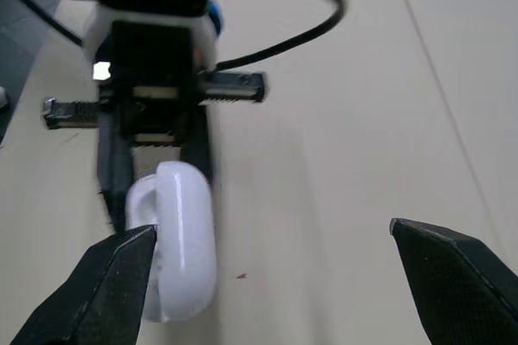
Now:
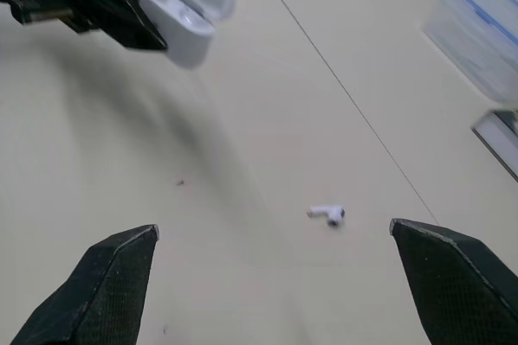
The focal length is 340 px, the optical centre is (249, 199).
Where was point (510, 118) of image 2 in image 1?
out of view
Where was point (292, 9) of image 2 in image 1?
[428, 51]
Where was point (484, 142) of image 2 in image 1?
out of view
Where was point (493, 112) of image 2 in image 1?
out of view
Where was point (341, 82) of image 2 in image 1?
[468, 160]
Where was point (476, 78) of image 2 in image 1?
out of view
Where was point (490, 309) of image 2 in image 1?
on the gripper
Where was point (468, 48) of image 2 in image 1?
out of view
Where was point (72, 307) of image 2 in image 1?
on the gripper
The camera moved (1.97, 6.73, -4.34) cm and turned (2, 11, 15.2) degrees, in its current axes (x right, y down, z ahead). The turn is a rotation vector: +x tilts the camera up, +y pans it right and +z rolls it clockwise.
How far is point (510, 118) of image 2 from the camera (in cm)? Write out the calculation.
In image 1: out of view, so can't triangulate
Depth by eye ≈ 42.0 cm
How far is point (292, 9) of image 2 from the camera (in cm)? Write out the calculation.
In image 1: (428, 51)
Lens distortion: small
Corrected for the turn = (428, 51) rotated by (-2, -11, -15.2) degrees = (311, 44)
Parallax in y = 44 - 9 = 35 px
Pixels from centre = 44 - 199 = -155 px
Depth = (focal length * move down - pixels from centre * move ahead) / parallax = (340 * 6.73 - (-155) * (-4.34)) / 35 = (2288.2 - 672.7) / 35 = 1615.5 / 35 = 46.2 cm
